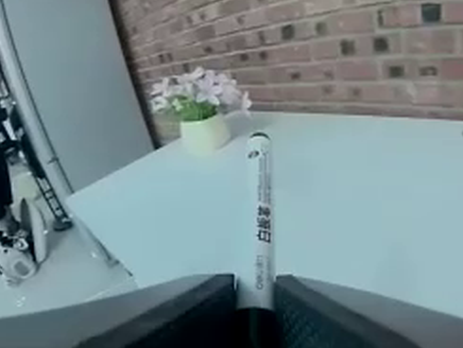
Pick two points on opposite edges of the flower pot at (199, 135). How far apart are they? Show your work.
True span ≈ 12.2 cm
Edges: (182, 140), (228, 130)
Span in pixels = √((228 - 182)² + (140 - 130)²) = 47 px
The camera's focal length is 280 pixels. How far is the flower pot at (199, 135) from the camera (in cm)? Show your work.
Distance = focal length · true span / span in pixels = 280 · 12.2 / 47 = 72.7 cm
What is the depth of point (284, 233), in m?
0.380
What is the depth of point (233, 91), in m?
0.710
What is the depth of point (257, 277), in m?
0.110
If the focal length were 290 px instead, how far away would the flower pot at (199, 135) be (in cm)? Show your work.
Distance = focal length · true span / span in pixels = 290 · 12.2 / 47 = 75.3 cm
